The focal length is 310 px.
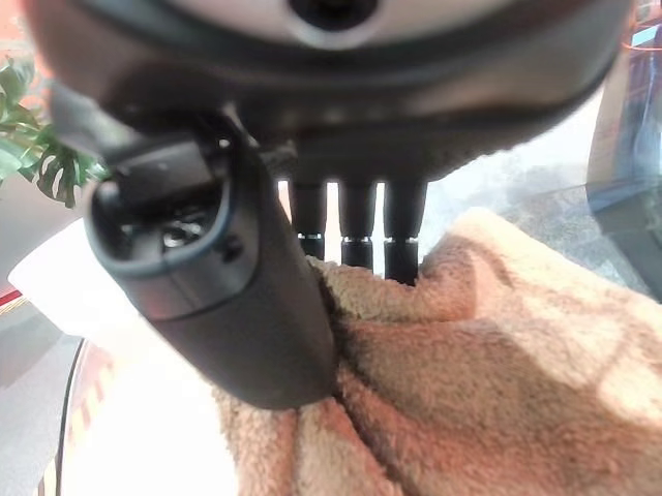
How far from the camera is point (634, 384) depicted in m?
0.073

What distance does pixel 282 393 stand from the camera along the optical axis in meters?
0.070

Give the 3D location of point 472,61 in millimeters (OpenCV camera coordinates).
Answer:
(20, -27, 44)

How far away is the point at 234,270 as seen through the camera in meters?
0.052

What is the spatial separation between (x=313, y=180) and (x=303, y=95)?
0.026 metres

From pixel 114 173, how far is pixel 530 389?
9.8cm

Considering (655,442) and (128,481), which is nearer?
(655,442)

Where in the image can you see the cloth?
[497,342]

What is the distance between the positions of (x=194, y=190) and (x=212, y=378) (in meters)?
0.040

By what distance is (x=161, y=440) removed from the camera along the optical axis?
16.3cm

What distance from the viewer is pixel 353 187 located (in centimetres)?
10.7

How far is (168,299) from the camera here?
5.1 centimetres

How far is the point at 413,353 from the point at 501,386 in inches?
0.88

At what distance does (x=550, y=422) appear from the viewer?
0.074m

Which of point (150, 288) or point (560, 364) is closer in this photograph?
point (150, 288)

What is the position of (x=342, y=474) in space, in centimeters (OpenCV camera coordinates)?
(0.3, 4.8, 6.9)

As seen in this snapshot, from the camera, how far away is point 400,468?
70mm

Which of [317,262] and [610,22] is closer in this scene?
[610,22]
